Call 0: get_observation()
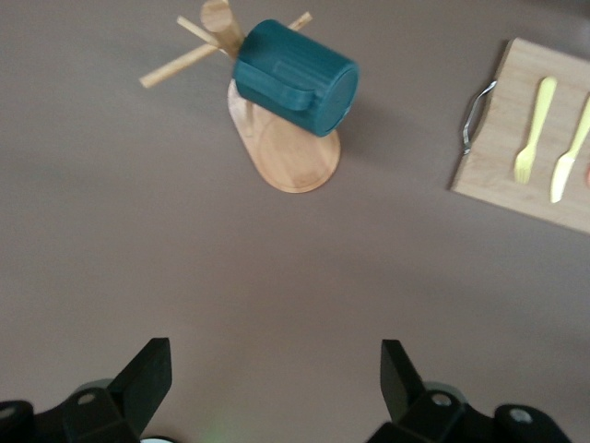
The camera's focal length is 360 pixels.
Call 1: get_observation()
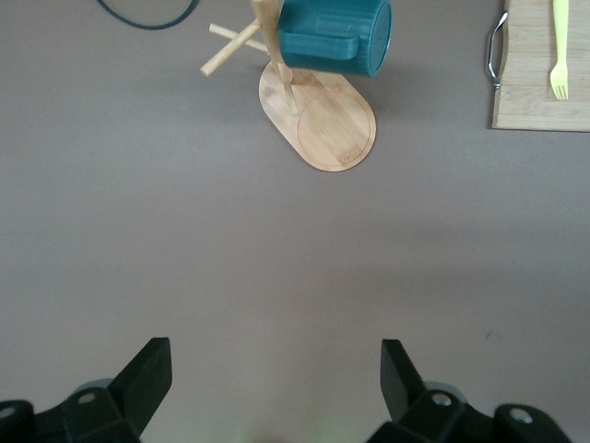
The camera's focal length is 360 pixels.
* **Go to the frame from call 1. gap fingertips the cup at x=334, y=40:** 29.5 cm
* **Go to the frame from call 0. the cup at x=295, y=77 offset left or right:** right 0.8 cm
